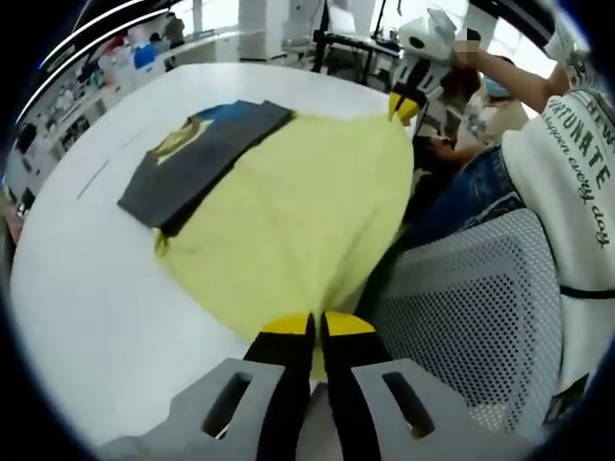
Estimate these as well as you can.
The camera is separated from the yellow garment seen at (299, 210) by 20.2 centimetres.
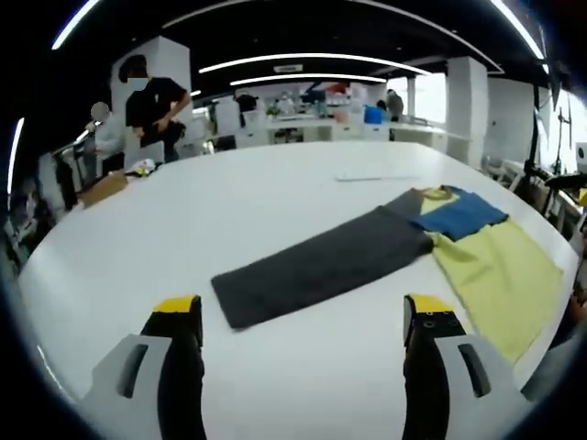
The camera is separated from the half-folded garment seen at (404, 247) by 26.0 centimetres.
